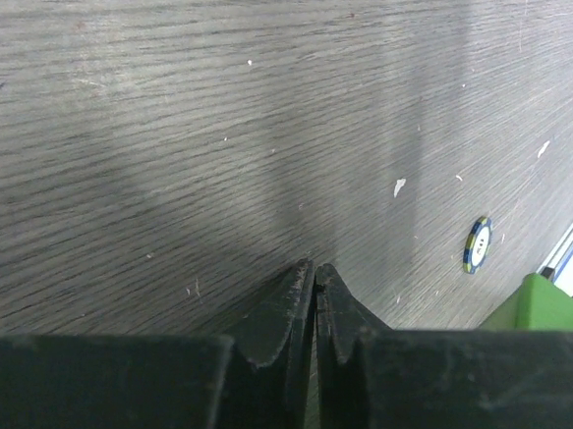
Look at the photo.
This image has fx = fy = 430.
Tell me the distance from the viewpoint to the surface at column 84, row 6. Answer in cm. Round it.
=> Looks like 8cm.
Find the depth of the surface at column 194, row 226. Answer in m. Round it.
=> 0.11m or so.
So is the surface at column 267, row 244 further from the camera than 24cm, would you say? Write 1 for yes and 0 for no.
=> 0
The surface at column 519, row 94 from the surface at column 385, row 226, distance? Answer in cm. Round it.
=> That's roughly 16cm.
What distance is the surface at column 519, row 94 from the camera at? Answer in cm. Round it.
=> It's about 26cm away.
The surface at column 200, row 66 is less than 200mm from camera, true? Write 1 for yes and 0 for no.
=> 1
